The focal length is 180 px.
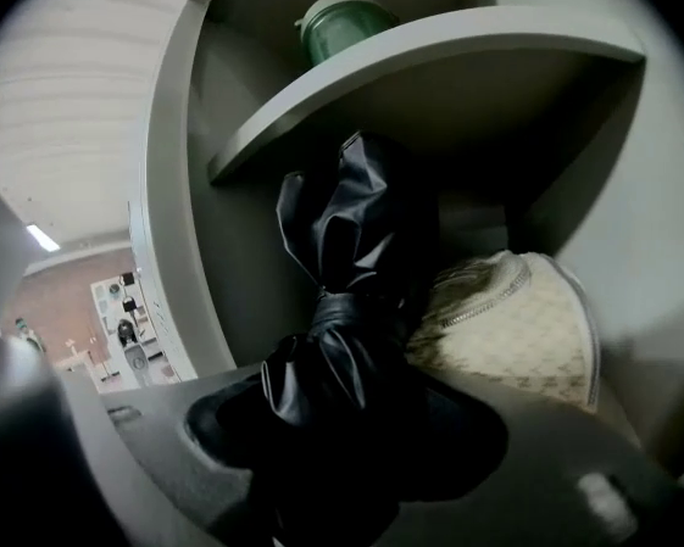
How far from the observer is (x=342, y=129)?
11.7 cm

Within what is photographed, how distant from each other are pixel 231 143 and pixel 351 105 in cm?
8.4

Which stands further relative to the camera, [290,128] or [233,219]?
[233,219]

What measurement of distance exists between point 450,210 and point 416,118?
0.758 feet

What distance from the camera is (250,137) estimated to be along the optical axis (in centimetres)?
9.2

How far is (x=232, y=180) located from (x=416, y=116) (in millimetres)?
143

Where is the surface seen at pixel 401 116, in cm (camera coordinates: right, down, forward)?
(3.9, -10.2, 9.5)

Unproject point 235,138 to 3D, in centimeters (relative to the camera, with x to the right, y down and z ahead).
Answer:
(-7.1, -9.2, 9.7)

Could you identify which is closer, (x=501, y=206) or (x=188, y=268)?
(x=188, y=268)

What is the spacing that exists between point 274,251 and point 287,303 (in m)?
0.048

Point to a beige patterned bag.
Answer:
(512, 327)

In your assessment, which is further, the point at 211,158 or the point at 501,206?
the point at 501,206

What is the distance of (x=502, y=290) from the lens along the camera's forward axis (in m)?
0.088

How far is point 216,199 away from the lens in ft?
0.379

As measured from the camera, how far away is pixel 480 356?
0.251 feet

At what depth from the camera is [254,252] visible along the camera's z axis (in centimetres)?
14.0

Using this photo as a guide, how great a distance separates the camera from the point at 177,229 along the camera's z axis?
98mm

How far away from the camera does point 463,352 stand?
0.084 m

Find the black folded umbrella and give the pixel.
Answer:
(340, 322)

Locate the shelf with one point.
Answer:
[432, 77]
